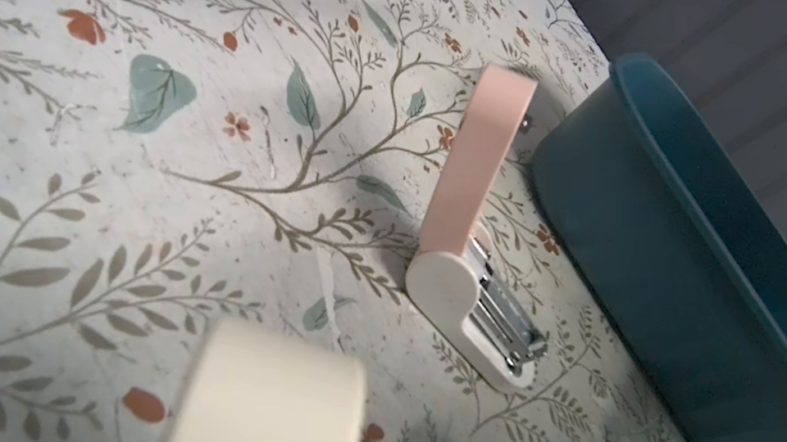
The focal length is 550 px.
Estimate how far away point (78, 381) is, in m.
0.116
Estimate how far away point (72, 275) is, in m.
0.125
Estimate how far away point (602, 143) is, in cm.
27.1
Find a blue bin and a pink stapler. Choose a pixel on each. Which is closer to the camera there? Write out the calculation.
Blue bin: pixel (700, 284), depth ~ 25.6 cm
Pink stapler: pixel (460, 295), depth ~ 18.9 cm
Compare the depths: 18.9 < 25.6
Closer: pink stapler
